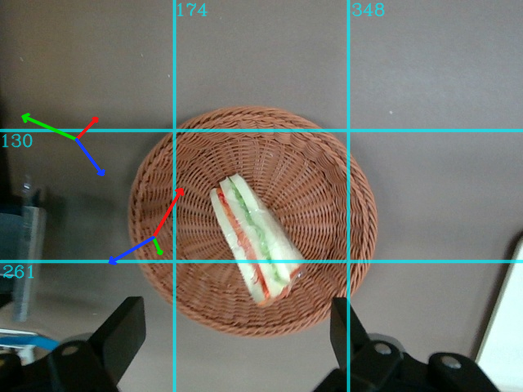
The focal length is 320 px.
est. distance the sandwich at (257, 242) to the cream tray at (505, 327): 389 mm
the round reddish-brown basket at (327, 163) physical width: 289 mm
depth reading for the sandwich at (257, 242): 329 mm
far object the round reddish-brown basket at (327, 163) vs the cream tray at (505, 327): the cream tray
